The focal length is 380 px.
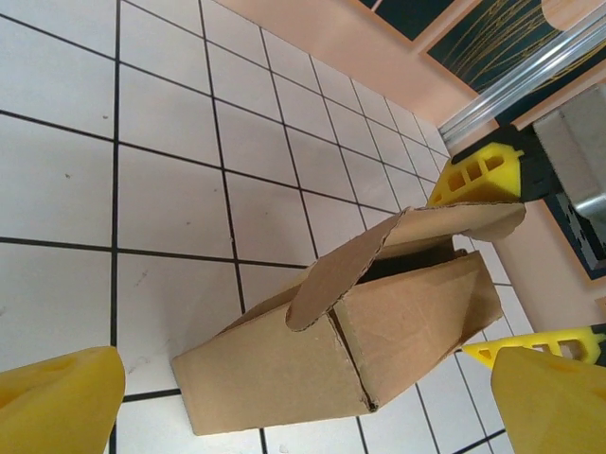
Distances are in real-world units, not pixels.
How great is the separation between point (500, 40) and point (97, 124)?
0.711 metres

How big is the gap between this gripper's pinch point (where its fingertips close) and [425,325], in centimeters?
10.2

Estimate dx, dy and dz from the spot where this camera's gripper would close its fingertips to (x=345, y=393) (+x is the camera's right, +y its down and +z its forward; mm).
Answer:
(16, 31, 55)

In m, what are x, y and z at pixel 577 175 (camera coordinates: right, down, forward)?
(0.094, -0.018, 0.126)

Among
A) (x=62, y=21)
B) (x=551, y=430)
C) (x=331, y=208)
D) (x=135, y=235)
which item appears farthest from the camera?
(x=331, y=208)

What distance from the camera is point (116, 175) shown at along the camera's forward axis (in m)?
0.295

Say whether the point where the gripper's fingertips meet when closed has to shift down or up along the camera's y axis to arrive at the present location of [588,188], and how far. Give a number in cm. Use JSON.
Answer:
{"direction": "up", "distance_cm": 4.8}

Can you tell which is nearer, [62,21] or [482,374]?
[62,21]

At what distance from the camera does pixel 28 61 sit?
0.294m

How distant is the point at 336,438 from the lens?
30.5 cm

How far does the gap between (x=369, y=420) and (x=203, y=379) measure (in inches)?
7.26

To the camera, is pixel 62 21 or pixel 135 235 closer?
pixel 135 235

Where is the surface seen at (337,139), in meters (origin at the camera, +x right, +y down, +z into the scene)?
(0.053, -0.131, 0.548)

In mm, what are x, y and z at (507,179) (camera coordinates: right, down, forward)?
(116, -28, 209)

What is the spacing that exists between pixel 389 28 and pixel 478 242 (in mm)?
412

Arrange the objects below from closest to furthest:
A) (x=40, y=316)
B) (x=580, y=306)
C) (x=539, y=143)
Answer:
(x=539, y=143)
(x=40, y=316)
(x=580, y=306)

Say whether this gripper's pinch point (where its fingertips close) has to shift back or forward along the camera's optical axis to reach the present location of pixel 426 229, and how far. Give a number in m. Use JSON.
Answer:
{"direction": "forward", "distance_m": 0.082}

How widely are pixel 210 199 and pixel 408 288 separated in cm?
22.0

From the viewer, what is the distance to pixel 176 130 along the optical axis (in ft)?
1.173

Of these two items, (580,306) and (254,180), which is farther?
(580,306)

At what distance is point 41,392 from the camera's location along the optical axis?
68 millimetres

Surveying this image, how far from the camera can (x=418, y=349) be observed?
0.548 ft

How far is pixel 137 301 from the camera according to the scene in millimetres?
259

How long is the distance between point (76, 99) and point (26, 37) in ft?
0.211

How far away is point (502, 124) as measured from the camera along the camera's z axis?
0.803 meters

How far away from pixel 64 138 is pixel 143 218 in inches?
3.29

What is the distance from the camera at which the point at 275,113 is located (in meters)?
0.478
